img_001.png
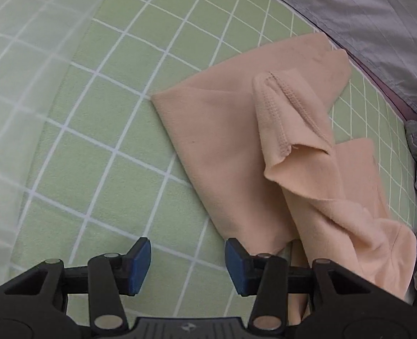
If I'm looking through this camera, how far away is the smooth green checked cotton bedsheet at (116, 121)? around 17.1 cm
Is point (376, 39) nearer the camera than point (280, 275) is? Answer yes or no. no
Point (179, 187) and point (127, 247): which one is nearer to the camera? point (127, 247)
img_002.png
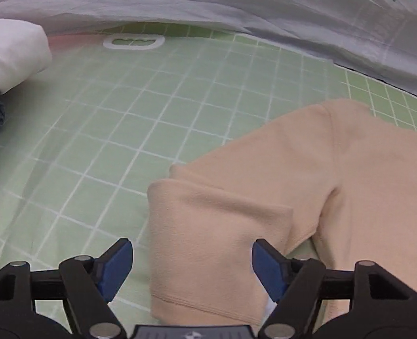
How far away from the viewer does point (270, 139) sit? around 30.7 cm
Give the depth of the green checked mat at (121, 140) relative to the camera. around 29.7 cm
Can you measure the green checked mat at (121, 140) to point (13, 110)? around 17.1 cm
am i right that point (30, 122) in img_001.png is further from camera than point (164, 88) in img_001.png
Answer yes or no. no
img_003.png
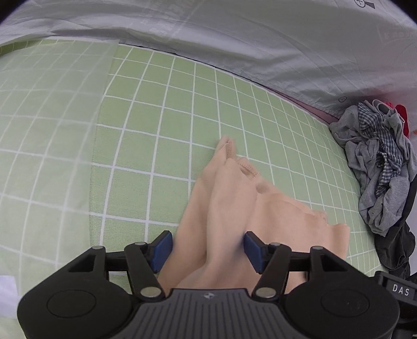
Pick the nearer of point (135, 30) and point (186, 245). point (186, 245)
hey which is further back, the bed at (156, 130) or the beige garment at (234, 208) the bed
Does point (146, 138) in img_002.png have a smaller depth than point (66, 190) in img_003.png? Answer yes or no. no
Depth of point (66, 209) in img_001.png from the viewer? around 14.5 cm
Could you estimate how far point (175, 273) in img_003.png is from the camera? around 13.5 cm
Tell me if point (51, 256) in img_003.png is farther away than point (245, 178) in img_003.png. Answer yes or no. no
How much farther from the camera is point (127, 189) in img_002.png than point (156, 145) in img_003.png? 7.1 cm
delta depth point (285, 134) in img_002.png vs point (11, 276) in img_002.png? around 23.7 cm
